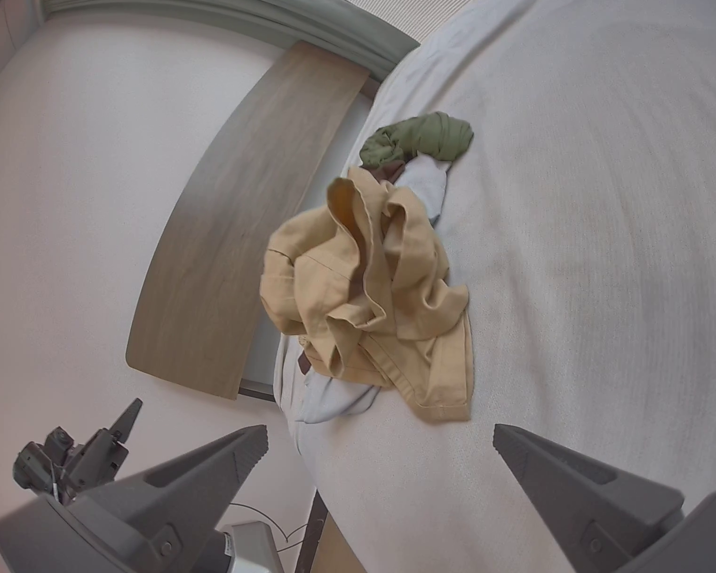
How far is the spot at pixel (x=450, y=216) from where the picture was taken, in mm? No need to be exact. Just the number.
261
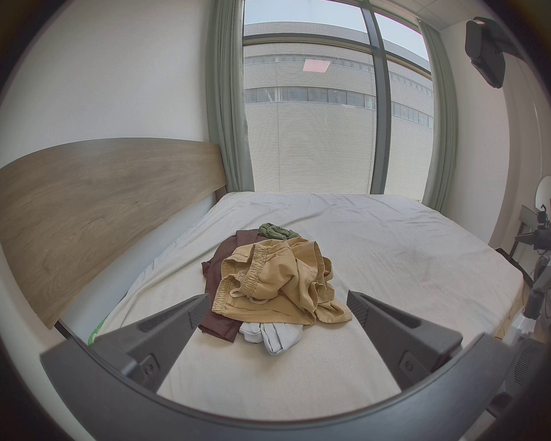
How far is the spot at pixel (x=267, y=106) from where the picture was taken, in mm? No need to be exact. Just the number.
1194
